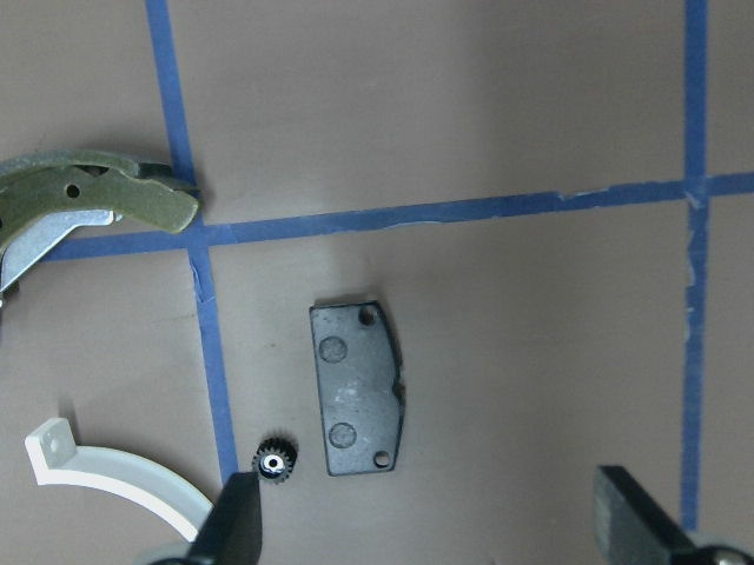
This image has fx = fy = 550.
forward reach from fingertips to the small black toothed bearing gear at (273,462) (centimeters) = 11.6
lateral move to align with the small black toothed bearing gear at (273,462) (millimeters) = 68 left
